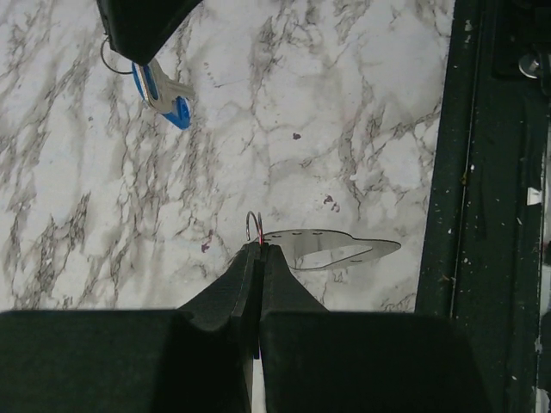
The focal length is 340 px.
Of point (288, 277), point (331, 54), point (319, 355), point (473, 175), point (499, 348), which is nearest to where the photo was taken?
point (319, 355)

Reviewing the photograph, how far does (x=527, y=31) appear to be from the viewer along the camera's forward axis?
329 mm

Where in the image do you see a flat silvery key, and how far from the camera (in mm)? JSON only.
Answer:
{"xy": [331, 249], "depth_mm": 322}

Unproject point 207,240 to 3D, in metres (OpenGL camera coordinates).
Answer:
(-0.074, -0.031, -0.353)

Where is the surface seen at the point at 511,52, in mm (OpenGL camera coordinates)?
(229, 155, -328)

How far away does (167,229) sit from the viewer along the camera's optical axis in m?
0.367

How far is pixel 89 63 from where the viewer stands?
0.464 m

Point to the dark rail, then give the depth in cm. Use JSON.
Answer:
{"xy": [482, 216], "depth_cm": 30.1}

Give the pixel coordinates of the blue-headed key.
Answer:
(164, 95)

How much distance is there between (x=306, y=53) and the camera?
0.387 metres

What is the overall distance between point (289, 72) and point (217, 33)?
0.120m

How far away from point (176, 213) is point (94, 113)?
196mm

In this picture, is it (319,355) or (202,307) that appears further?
(202,307)

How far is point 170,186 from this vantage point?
380mm

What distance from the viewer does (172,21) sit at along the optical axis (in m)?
0.119

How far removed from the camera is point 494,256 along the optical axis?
0.290m

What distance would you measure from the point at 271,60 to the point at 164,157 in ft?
0.553

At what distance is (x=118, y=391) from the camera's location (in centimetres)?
2.9

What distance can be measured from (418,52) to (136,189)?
347 millimetres

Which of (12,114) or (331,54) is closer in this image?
(331,54)
